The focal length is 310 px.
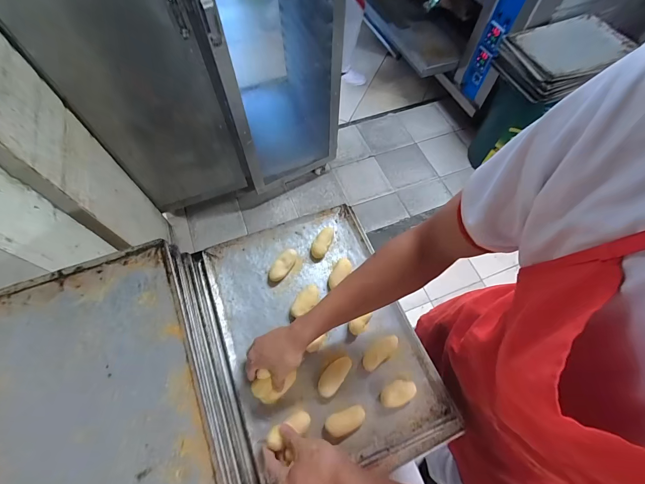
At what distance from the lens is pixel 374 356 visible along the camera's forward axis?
1.827ft

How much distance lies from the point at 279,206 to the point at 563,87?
1365 mm

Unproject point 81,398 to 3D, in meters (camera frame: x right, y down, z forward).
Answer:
(-0.327, 0.213, 0.415)

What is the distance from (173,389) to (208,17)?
989mm

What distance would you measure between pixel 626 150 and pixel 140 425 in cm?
56.4

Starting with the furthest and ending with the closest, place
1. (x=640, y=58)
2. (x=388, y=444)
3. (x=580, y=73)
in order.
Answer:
(x=580, y=73) > (x=388, y=444) > (x=640, y=58)

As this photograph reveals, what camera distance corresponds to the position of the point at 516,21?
4.289ft

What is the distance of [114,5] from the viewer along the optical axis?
90.9cm

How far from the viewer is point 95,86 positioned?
3.522ft

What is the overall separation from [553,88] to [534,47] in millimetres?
240

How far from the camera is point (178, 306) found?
18.47 inches

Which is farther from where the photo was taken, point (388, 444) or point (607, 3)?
point (607, 3)

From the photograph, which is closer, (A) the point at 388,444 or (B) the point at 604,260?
(B) the point at 604,260

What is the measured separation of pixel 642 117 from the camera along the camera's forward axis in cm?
18.0

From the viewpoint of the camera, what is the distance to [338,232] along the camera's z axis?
0.675m

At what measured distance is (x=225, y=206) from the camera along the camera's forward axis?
175.9 centimetres

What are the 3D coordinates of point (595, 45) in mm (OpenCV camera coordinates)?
(1195, -859, 1336)

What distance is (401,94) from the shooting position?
6.477 ft

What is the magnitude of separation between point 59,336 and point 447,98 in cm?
211.1

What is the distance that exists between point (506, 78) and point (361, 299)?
4.448ft

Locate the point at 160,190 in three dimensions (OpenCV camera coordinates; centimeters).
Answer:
(-80.2, -25.2, 151.1)

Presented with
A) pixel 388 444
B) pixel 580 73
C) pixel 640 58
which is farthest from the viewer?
pixel 580 73

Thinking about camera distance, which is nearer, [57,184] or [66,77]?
[57,184]
